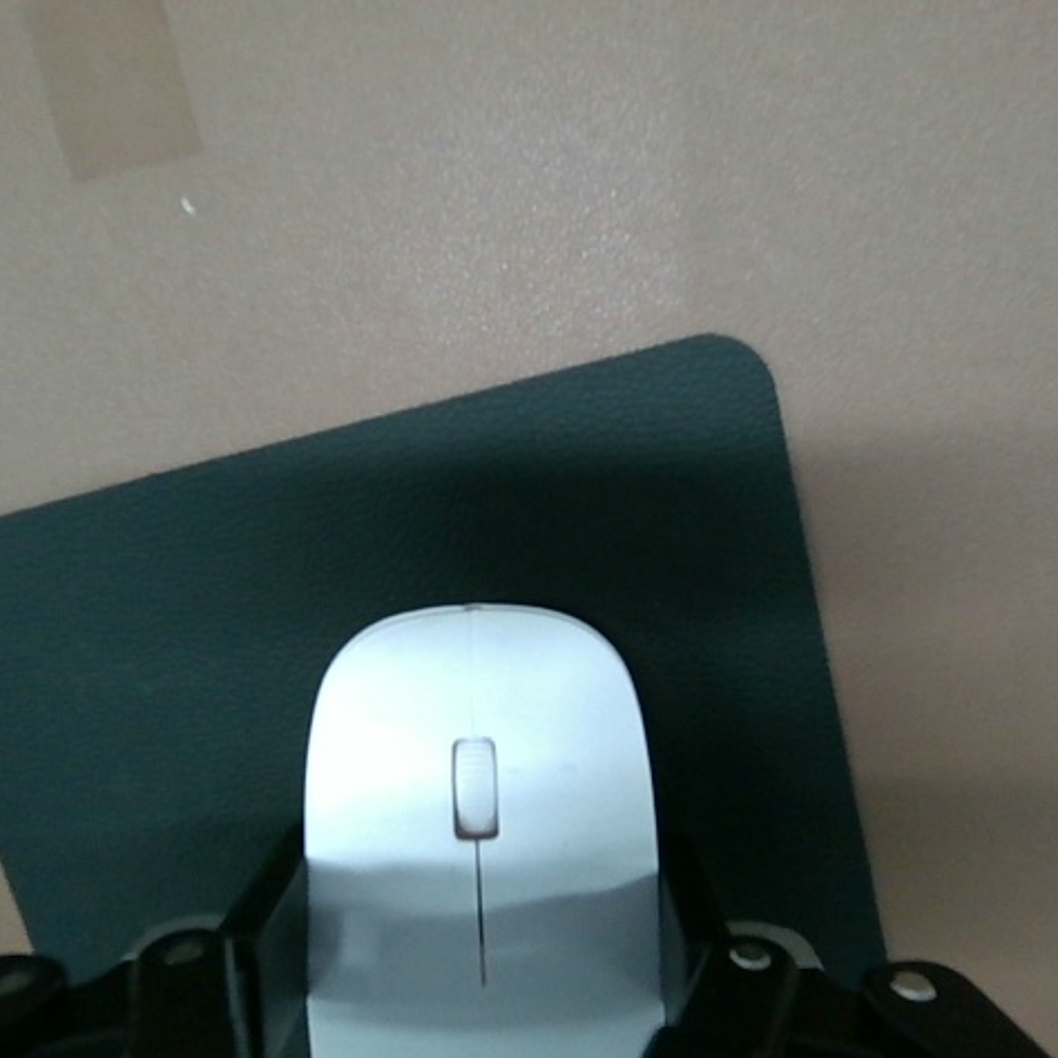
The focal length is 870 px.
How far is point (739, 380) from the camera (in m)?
0.141
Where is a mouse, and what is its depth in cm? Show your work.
Position in the image: (483, 842)
Edge pixels: (306, 843), (656, 835)
Size in pixels = √((656 − 306)² + (843 − 835)²) = 350 px
True size ≈ 5.6 cm
Distance from the camera = focal length × true size ÷ size in pixels = 870 × 5.6 ÷ 350 = 13.9 cm
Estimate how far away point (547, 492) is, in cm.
14.7
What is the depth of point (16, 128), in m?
0.142
